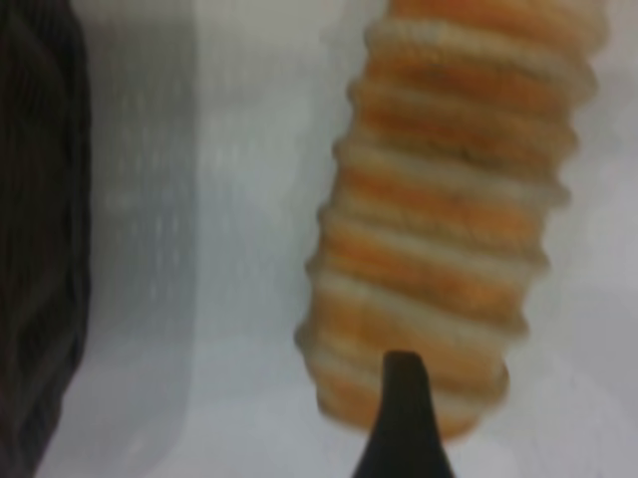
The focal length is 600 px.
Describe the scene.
A blurry close-up shows an orange, ridged object lying on a pale surface. A dark shape fills the left edge, and a narrow dark tip pokes in from the bottom.

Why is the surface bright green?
It isn't green; it's whitish grey.

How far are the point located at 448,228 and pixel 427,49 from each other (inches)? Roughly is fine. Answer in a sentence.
The distance is about 2 in.

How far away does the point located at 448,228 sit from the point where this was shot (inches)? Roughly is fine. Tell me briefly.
Roughly 6 in from the viewpoint.

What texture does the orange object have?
Pale raised ridges across it

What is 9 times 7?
9 times 7 is 63.

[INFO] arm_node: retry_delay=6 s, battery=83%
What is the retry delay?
6 s

